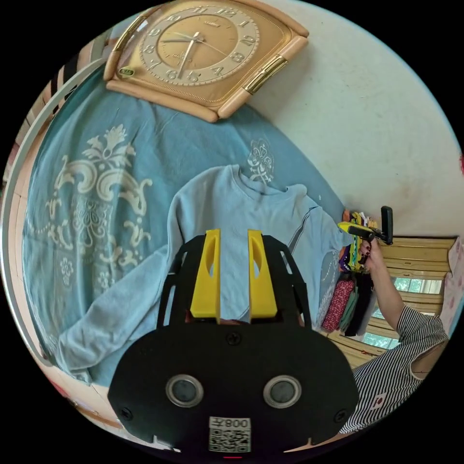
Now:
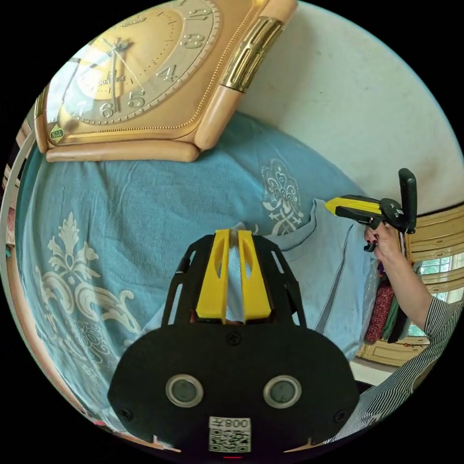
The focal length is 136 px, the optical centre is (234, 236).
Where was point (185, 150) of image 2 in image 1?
[211, 115]
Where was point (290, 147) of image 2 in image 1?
[275, 135]
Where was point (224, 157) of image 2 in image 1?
[230, 127]
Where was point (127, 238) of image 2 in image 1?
[162, 148]
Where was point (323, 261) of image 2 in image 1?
[284, 215]
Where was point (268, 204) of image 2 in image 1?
[250, 161]
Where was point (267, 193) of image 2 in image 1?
[251, 155]
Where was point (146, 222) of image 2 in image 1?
[177, 144]
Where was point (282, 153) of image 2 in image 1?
[268, 137]
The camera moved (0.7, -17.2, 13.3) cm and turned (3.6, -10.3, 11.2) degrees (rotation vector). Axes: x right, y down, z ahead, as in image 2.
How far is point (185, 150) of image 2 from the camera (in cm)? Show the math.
Match in image 1: (211, 115)
Lens distortion: too large to triangulate
Depth ≈ 19.8 cm
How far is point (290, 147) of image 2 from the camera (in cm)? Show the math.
Match in image 1: (275, 135)
Lens distortion: too large to triangulate
Depth ≈ 34.5 cm
